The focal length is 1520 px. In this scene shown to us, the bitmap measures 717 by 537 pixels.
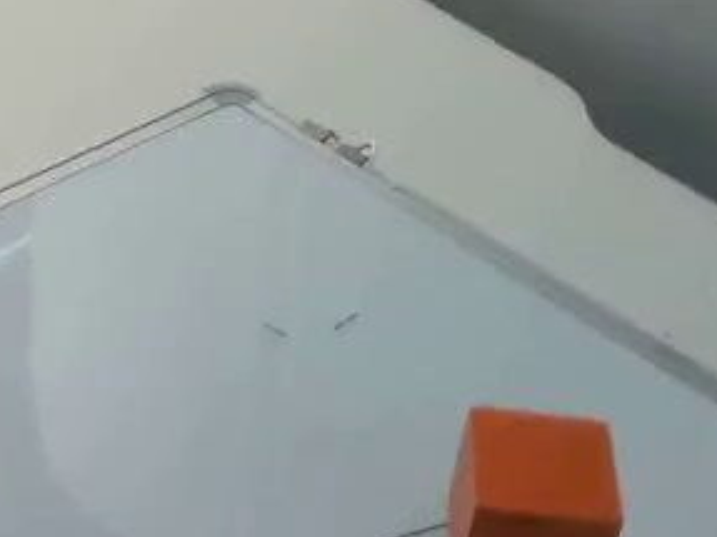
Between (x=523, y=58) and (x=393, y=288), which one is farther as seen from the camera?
(x=523, y=58)

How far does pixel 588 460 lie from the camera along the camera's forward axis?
0.503 meters

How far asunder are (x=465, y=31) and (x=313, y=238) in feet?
0.839

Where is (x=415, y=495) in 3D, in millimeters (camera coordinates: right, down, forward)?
(24, 93, 620)

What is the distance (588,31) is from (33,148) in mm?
359

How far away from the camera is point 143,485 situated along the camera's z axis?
0.604 meters

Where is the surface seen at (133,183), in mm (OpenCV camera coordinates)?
(-113, -42, 766)

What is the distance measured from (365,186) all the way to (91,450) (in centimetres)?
24.1

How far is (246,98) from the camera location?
0.842m

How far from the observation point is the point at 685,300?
76.8cm

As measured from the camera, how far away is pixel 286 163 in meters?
0.799

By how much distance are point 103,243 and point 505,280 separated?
196 millimetres

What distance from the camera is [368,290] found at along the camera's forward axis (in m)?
0.724

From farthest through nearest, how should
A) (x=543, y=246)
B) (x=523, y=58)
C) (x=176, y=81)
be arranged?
(x=523, y=58), (x=176, y=81), (x=543, y=246)

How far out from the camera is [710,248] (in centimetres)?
81.0

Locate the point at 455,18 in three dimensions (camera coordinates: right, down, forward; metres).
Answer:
(0.064, -0.165, 1.029)

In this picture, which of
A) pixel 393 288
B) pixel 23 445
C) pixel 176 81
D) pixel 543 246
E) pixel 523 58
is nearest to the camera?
pixel 23 445

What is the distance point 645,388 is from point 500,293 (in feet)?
0.281

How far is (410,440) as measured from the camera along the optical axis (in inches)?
25.45

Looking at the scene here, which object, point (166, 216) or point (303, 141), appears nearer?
point (166, 216)

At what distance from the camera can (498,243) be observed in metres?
0.772

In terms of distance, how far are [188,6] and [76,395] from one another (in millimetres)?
351
